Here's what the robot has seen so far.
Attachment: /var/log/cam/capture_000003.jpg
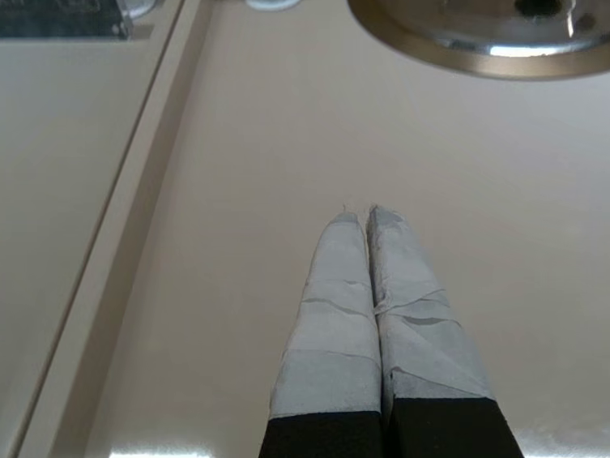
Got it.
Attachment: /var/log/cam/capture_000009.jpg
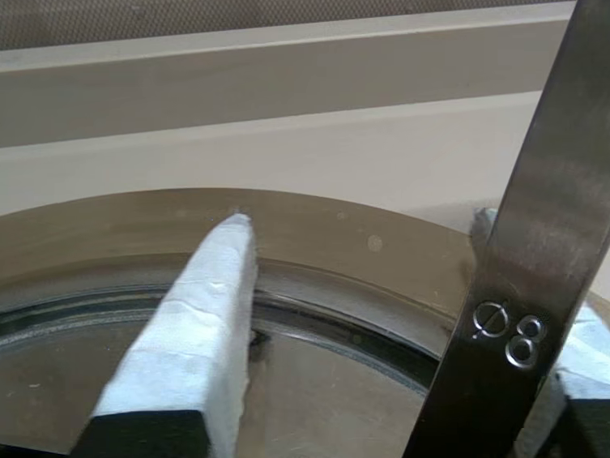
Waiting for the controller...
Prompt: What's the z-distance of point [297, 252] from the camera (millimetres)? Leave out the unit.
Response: 139

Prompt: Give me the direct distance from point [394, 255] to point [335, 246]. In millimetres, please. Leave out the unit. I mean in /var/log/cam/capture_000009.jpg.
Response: 16

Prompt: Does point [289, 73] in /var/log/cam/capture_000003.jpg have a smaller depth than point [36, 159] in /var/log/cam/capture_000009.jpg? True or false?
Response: false

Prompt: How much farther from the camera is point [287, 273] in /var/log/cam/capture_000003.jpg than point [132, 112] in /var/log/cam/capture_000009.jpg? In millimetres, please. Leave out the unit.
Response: 81

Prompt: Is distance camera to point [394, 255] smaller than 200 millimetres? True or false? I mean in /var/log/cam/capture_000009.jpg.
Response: true

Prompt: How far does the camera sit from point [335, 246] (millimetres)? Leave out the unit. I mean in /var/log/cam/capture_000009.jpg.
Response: 141

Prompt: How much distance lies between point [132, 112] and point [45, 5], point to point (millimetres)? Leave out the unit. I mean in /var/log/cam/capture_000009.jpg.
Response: 63

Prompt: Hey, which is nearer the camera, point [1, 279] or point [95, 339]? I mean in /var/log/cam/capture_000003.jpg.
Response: point [95, 339]

